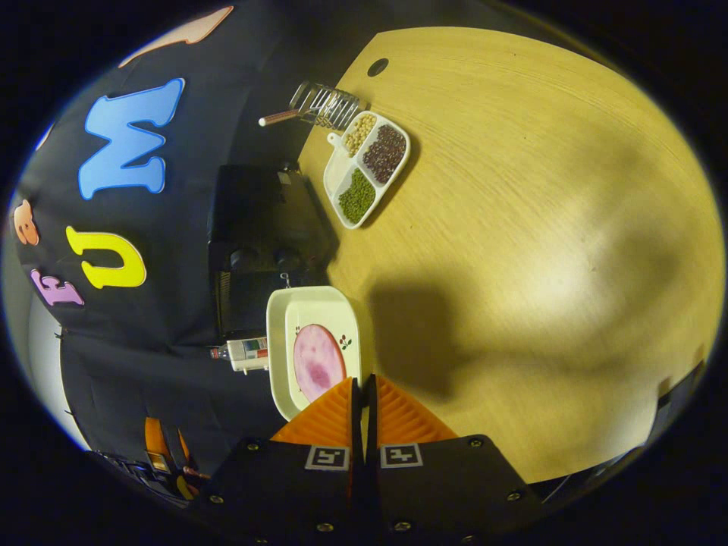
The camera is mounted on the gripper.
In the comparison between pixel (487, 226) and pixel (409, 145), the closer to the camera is pixel (487, 226).
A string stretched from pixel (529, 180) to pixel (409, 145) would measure 13 centimeters.
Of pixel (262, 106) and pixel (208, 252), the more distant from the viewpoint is pixel (262, 106).
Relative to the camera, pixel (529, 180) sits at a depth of 14 centimeters.
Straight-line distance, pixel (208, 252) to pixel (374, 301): 23 centimeters.
